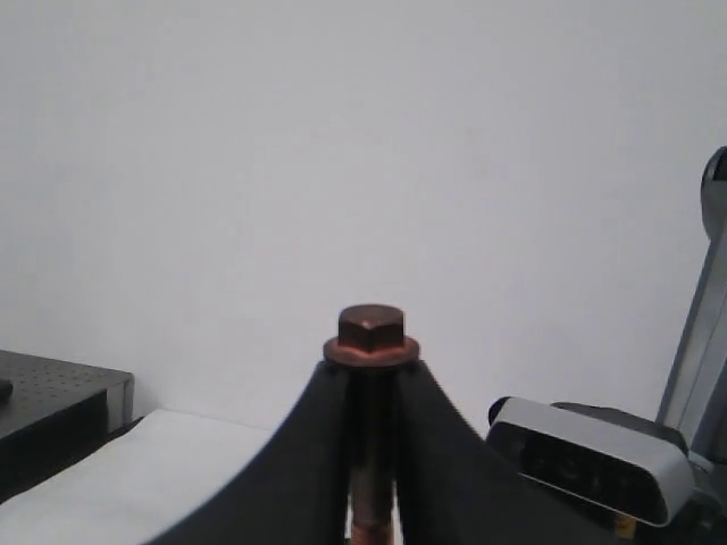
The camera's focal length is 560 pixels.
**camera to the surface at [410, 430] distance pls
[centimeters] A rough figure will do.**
approx. 9 cm

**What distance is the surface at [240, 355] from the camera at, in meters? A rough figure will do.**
approx. 0.90 m

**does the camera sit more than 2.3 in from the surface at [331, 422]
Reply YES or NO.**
YES

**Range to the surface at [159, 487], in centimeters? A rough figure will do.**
approx. 70 cm

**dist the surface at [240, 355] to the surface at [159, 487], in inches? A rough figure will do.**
approx. 9 in

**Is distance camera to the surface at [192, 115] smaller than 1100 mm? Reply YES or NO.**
YES

